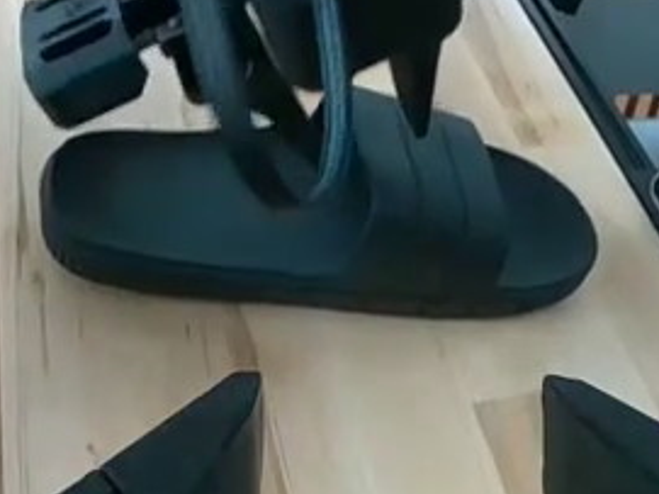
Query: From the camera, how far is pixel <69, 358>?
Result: 12.6 inches
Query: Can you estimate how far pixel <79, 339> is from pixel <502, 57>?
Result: 12.0 inches
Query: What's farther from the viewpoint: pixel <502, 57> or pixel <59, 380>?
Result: Pixel <502, 57>
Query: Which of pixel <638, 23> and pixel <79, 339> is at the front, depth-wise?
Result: Pixel <79, 339>
